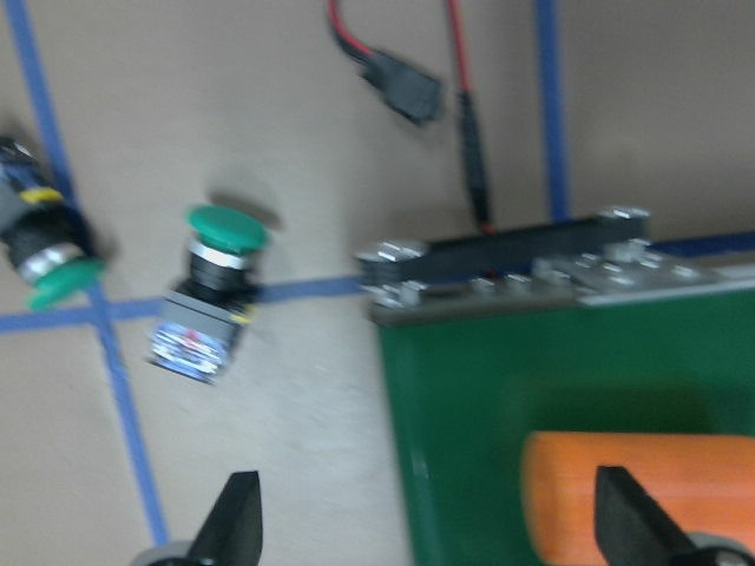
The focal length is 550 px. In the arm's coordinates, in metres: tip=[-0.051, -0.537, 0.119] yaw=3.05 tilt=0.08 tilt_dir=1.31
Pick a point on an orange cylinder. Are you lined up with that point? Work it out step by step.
Orange cylinder: at (698, 476)
Where the gripper would land: (415, 403)
Offset right in the image ≈ 0.096 m
Offset up in the image ≈ -0.015 m
Image right, in the arm's axes = (cos(yaw), sin(yaw)) = (cos(3.05), sin(3.05)) = (-0.996, 0.091)
Image up, in the arm's axes = (-sin(yaw), cos(yaw)) = (-0.091, -0.996)
Move = offset right * image right + offset up * image up = 0.096 * (-0.996, 0.091) + (-0.015) * (-0.091, -0.996) = (-0.094, 0.024) m
Target = tip + move = (-0.051, -0.537) + (-0.094, 0.024) = (-0.145, -0.513) m
Length of the move = sqrt((-0.094)^2 + 0.024^2) = 0.097 m
Lined up (within 0.02 m)? 0.097 >= 0.02, so no
